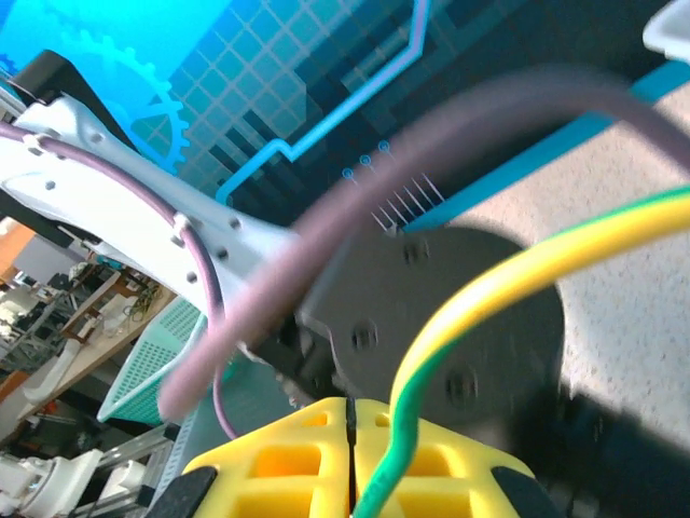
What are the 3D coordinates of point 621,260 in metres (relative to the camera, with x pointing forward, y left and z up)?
(0.388, -0.255, 0.003)

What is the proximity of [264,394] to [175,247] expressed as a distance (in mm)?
489

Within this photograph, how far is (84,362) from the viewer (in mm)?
1617

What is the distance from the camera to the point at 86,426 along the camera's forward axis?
2.38m

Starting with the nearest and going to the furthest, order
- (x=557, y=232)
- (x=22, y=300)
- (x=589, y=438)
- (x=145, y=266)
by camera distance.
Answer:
(x=589, y=438) < (x=145, y=266) < (x=557, y=232) < (x=22, y=300)

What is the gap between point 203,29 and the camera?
55.6cm

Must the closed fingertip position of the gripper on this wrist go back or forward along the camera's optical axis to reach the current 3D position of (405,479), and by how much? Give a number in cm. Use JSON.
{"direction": "back", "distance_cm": 3.2}

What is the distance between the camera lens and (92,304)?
179.2 centimetres

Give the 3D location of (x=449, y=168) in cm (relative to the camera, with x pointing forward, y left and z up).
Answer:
(65.1, -15.8, 14.6)

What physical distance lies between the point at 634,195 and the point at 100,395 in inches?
87.33

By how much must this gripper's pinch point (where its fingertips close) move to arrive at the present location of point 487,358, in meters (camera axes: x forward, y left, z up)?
(0.005, -0.032, 0.012)

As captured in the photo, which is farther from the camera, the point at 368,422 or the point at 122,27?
the point at 122,27

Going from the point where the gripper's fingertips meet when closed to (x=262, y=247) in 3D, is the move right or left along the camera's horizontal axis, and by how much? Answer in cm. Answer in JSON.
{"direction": "left", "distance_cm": 4.5}

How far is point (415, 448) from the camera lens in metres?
0.07

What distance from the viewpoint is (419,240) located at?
115 mm

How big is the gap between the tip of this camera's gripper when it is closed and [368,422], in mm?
16

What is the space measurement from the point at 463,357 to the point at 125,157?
0.746 feet

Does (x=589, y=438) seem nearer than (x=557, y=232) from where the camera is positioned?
Yes

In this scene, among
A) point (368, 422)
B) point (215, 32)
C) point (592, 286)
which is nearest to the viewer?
point (368, 422)

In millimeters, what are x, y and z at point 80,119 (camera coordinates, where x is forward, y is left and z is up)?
(235, 150, 81)

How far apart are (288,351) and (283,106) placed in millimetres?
501

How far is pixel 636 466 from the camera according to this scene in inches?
5.08

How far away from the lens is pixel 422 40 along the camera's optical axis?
1.775 feet

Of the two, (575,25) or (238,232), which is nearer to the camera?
(238,232)

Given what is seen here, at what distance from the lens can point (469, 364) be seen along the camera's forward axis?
99mm

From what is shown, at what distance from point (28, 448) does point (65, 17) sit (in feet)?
7.34

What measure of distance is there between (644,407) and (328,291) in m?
0.31
